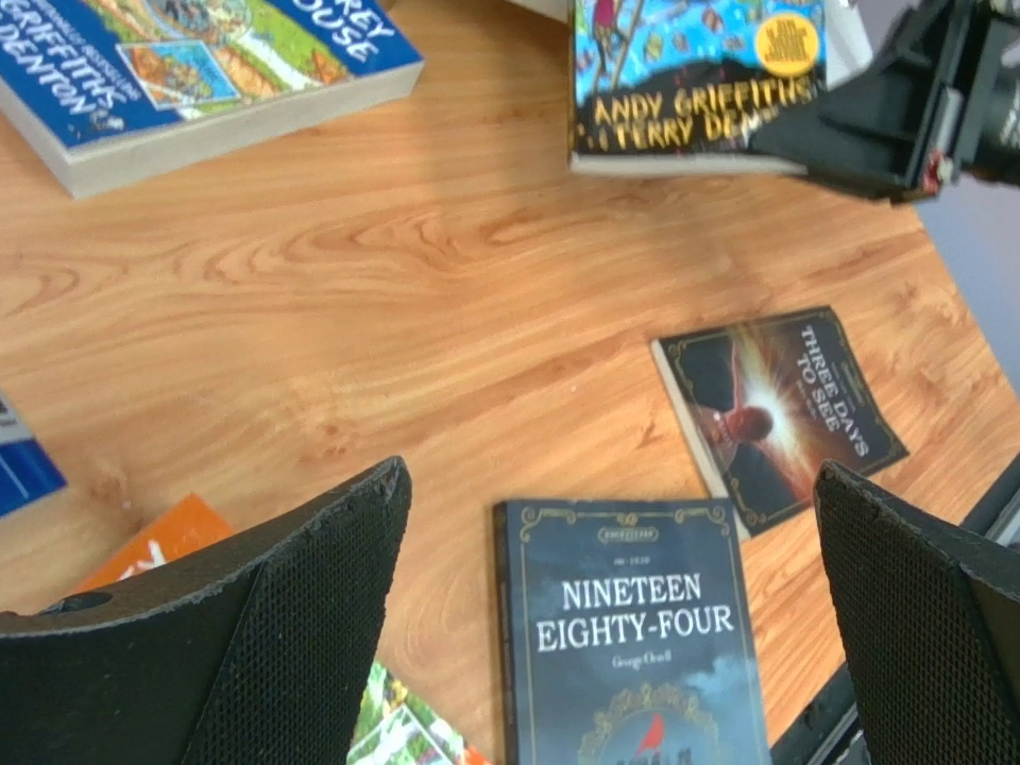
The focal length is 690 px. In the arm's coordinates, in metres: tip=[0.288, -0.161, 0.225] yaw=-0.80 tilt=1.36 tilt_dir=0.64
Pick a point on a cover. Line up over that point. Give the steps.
Cover: at (630, 667)
Where the gripper would land: (364, 600)
Error right in the picture ≈ 0.138 m
Error up in the picture ≈ -0.023 m
Picture right, in the arm's axes = (cos(yaw), sin(yaw)) = (cos(-0.80), sin(-0.80)) = (0.697, -0.717)
Picture up, in the arm's axes = (-sin(yaw), cos(yaw)) = (0.717, 0.697)
Move = error right × picture right + error up × picture up = 0.138 × (0.697, -0.717) + (-0.023) × (0.717, 0.697) = (0.080, -0.115) m
New position = tip + move = (0.288, -0.161) + (0.080, -0.115) = (0.368, -0.276) m
Length of the move = √(0.080² + (-0.115)²) = 0.140 m
Already lined up (within 0.02 m)? 0.140 ≥ 0.02, so no
